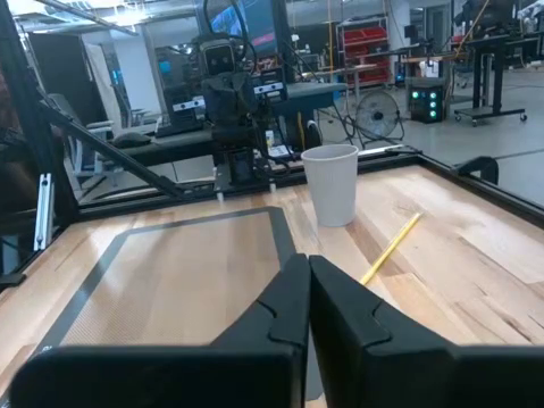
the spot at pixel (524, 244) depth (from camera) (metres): 0.430
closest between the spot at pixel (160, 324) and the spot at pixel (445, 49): spot at pixel (160, 324)
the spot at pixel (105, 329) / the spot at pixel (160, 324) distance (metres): 0.064
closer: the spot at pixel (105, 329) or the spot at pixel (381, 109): spot at pixel (105, 329)
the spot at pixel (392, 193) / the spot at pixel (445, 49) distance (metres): 4.616
